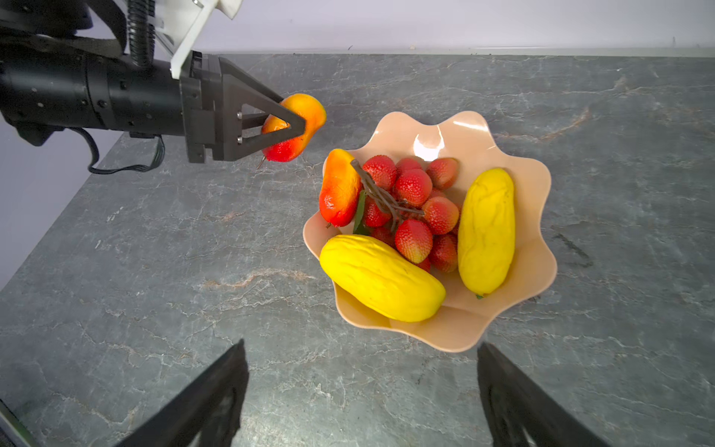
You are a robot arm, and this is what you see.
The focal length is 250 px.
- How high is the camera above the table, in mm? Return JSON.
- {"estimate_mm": 306}
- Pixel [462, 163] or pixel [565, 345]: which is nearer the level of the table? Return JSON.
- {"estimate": "pixel [565, 345]"}
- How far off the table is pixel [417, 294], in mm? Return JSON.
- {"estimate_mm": 79}
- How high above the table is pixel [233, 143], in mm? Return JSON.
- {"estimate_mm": 161}
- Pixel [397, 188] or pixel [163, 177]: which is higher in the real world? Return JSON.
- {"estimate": "pixel [397, 188]"}
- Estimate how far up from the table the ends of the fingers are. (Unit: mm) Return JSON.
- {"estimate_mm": 202}
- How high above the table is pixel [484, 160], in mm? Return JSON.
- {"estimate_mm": 43}
